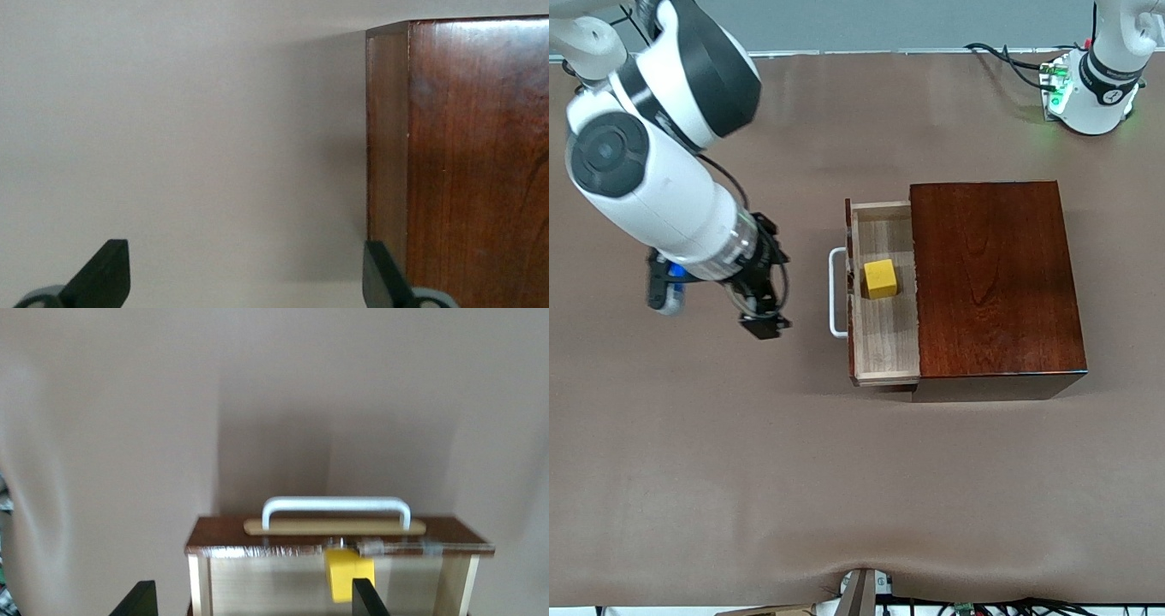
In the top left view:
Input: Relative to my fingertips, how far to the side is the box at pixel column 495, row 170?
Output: 9.3 inches right
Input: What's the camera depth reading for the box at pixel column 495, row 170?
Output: 15.8 inches
